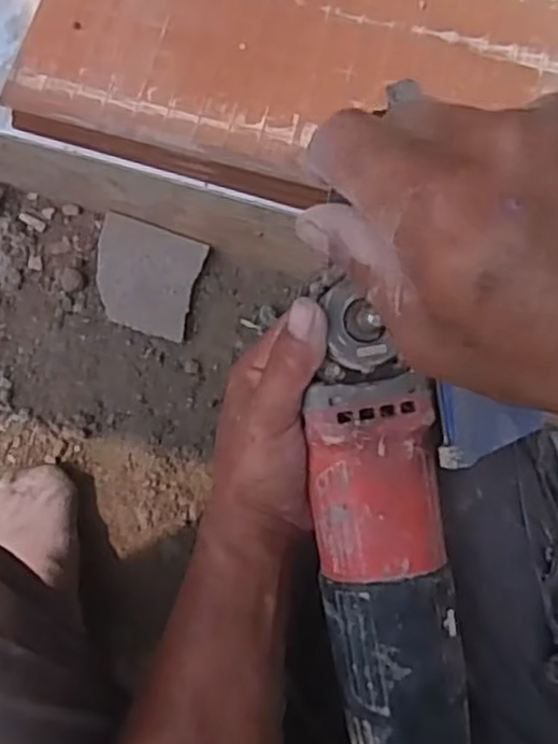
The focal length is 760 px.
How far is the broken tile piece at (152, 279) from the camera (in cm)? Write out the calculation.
Edges: (97, 239), (203, 271)
Physical size ≈ 11.2 cm
Apparent size = √((203 - 97)² + (271 - 239)²) = 111 px
Depth = focal length · physical size / apparent size = 760 · 11.2 / 111 = 76.7 cm
